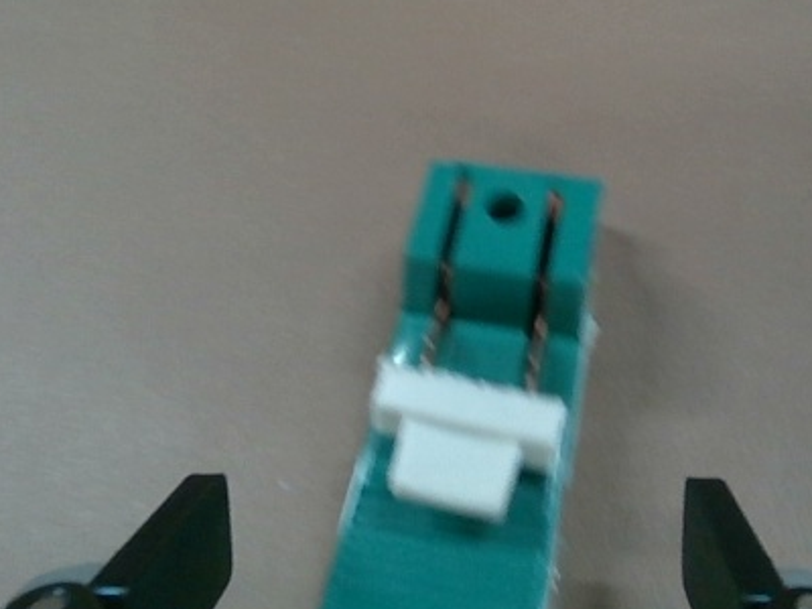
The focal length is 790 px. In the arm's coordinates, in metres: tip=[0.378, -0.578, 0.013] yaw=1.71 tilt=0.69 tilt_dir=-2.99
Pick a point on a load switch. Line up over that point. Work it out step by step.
Load switch: at (469, 441)
Where the gripper would land: (456, 523)
Offset right in the image ≈ 0.004 m
Offset up in the image ≈ 0.010 m
Image right, in the arm's axes = (cos(yaw), sin(yaw)) = (cos(1.71), sin(1.71)) = (-0.139, 0.990)
Image up, in the arm's axes = (-sin(yaw), cos(yaw)) = (-0.990, -0.139)
Move = offset right * image right + offset up * image up = 0.004 * (-0.139, 0.990) + 0.010 * (-0.990, -0.139) = (-0.010, 0.003) m
New position = tip + move = (0.378, -0.578) + (-0.010, 0.003) = (0.368, -0.575) m
Length of the move = sqrt((-0.010)^2 + 0.003^2) = 0.010 m
Lined up before the move (within 0.02 m)? 0.010 < 0.02, so yes
